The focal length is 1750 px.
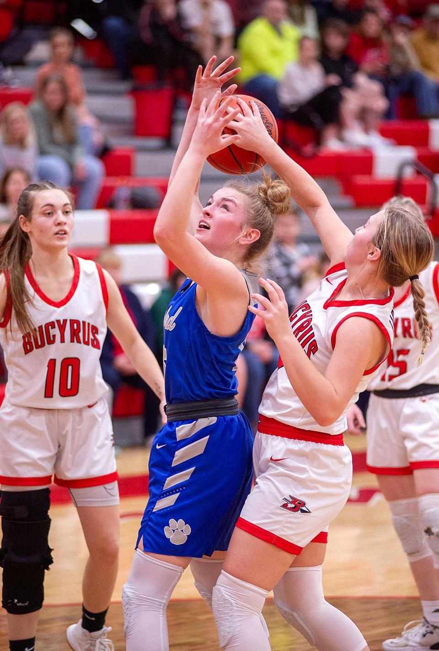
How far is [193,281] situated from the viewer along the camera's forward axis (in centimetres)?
551

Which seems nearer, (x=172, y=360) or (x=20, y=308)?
(x=172, y=360)

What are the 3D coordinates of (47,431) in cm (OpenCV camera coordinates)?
(-64, 39, 650)

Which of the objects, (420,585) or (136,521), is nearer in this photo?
(420,585)

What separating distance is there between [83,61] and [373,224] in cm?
1569

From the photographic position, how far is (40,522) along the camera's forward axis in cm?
639

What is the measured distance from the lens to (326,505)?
5.20 metres

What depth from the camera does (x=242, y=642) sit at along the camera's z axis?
4.95 m

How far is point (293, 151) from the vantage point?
1973cm

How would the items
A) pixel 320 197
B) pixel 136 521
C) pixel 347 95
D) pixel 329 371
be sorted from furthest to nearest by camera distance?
pixel 347 95
pixel 136 521
pixel 320 197
pixel 329 371

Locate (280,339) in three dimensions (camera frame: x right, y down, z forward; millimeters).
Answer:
(173, 41, 4996)

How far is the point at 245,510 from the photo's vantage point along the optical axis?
514 cm

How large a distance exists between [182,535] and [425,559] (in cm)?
229

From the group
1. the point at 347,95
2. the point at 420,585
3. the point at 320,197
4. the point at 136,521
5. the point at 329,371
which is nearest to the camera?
the point at 329,371

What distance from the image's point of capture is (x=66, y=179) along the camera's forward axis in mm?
15031

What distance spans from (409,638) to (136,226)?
900 centimetres

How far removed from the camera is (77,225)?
1491 centimetres

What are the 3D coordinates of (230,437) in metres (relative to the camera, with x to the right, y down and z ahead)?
(0.03, 0.34, 5.37)

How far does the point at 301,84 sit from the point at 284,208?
1500cm

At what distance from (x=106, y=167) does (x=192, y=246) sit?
515 inches

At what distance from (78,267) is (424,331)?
1.83 meters

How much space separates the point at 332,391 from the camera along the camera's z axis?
4.91 meters

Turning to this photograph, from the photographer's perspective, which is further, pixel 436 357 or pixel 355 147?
pixel 355 147
